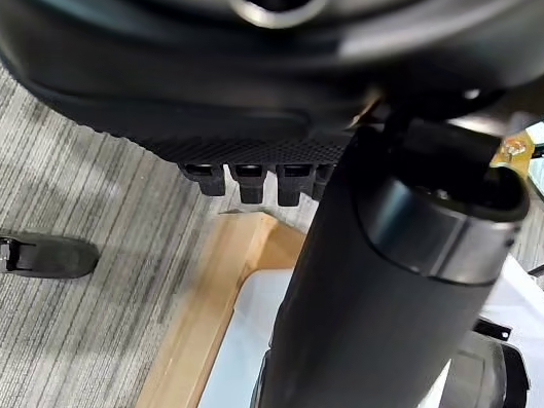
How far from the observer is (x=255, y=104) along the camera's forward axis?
57 mm

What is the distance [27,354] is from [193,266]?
0.892 feet

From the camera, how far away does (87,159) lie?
1.655ft

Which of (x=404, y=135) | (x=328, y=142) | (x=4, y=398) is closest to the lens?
(x=404, y=135)

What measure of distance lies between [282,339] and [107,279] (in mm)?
506

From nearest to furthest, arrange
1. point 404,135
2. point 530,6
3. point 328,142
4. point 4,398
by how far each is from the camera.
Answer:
point 530,6, point 404,135, point 328,142, point 4,398

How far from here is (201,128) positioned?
2.68 inches

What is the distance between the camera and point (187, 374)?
441 mm

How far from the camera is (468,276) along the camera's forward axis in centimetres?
6.0

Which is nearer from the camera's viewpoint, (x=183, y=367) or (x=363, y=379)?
(x=363, y=379)

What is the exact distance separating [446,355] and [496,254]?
1.07 inches

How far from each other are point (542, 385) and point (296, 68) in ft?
1.91

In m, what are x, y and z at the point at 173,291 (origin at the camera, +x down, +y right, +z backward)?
(0.156, -0.175, -0.547)

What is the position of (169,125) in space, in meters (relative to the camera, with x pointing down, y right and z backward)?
(-0.016, -0.021, -0.067)

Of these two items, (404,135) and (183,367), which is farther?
(183,367)

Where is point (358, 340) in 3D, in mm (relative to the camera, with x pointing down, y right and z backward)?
(31, 20, -69)

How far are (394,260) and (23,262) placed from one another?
20.82 inches

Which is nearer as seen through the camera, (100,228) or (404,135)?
(404,135)

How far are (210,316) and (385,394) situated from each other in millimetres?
427

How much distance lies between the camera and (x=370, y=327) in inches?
2.62

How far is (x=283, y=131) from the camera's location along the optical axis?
0.07 meters

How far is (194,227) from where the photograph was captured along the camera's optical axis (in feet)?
1.88

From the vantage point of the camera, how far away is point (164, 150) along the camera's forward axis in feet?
0.34
